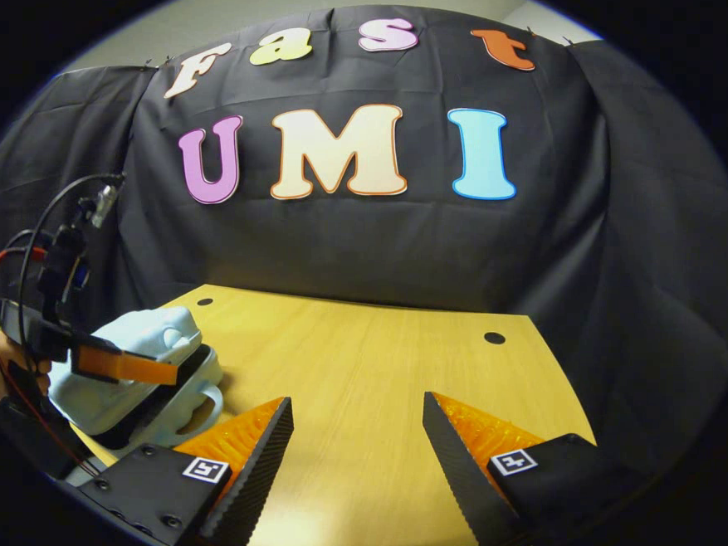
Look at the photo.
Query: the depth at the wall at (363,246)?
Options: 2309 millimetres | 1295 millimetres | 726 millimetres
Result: 726 millimetres
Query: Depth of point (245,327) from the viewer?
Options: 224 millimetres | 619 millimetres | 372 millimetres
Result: 619 millimetres
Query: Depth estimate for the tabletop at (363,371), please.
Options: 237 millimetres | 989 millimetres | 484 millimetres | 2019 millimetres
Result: 484 millimetres
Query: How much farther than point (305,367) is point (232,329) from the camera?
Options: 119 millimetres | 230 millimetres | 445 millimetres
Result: 119 millimetres
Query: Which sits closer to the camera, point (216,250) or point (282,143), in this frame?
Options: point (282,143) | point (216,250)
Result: point (282,143)
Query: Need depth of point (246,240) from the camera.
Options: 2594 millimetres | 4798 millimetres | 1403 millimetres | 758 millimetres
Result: 758 millimetres
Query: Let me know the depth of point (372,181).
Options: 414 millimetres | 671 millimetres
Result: 671 millimetres
